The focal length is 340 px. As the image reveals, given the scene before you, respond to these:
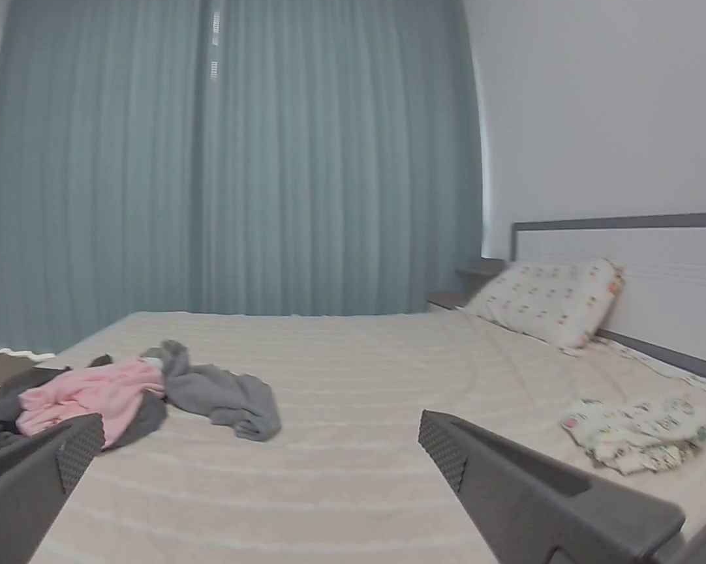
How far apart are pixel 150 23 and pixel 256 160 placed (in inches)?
45.49

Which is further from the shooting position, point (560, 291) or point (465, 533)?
point (560, 291)

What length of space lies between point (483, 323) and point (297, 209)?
1.100m

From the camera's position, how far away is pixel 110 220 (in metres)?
1.571

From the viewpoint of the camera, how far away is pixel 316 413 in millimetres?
708

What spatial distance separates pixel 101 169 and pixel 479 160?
231.8 cm

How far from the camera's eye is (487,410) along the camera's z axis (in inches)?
29.37

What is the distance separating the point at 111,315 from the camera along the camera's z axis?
1637mm

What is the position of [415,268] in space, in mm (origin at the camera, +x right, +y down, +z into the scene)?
(381, -79, 2085)

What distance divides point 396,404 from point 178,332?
881 mm

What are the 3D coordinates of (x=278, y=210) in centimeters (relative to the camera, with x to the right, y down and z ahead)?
(-40.3, -39.6, 180.8)

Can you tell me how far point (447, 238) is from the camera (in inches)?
83.46

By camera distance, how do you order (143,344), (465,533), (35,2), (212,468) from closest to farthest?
(465,533)
(212,468)
(143,344)
(35,2)

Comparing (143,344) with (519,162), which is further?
(519,162)

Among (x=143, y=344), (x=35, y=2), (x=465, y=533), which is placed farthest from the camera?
(x=35, y=2)

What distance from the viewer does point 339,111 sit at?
1.827m

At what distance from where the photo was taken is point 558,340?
115.9 cm

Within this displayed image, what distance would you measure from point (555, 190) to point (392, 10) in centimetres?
149.3

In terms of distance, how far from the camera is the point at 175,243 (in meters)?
1.679

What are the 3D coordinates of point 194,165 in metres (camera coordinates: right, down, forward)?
(-0.861, -0.652, 1.659)

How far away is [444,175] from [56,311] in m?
2.548

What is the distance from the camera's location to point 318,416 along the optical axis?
2.295 feet

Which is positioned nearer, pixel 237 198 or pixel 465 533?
pixel 465 533
